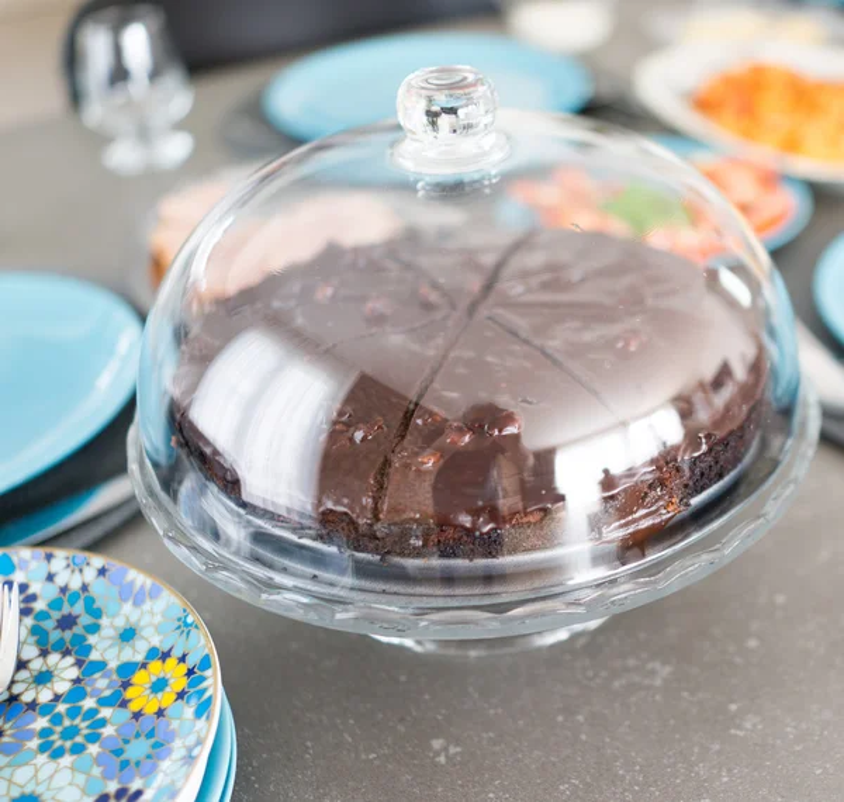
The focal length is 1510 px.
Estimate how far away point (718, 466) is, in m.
0.698
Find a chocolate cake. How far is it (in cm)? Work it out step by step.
Pixel: (471, 391)
Opposite edges: (172, 408), (763, 383)
Size in pixels = √((763 − 172)² + (408 − 383)²) = 592 px
Actual size ≈ 26.7 cm
Depth = focal length × actual size / size in pixels = 1510 × 26.7 / 592 = 68.1 cm
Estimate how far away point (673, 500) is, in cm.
68.3
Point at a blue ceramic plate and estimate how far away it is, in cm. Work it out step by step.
Pixel: (391, 61)
Opposite edges: (265, 92), (583, 66)
Size in pixels = √((583 − 265)² + (92 − 66)²) = 319 px
Actual size ≈ 27.6 cm
Depth = focal length × actual size / size in pixels = 1510 × 27.6 / 319 = 130.6 cm
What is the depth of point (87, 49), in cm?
117.9
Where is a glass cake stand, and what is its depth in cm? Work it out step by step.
Pixel: (426, 355)
Opposite edges: (139, 405), (792, 355)
Size in pixels = √((792 − 139)² + (405 − 355)²) = 655 px
Actual size ≈ 30.2 cm
Depth = focal length × actual size / size in pixels = 1510 × 30.2 / 655 = 69.6 cm
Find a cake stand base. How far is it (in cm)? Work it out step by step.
Pixel: (493, 643)
Opposite edges: (374, 638), (605, 618)
Size in pixels = √((605 − 374)² + (638 − 618)²) = 232 px
Actual size ≈ 11.1 cm
Depth = focal length × actual size / size in pixels = 1510 × 11.1 / 232 = 72.2 cm
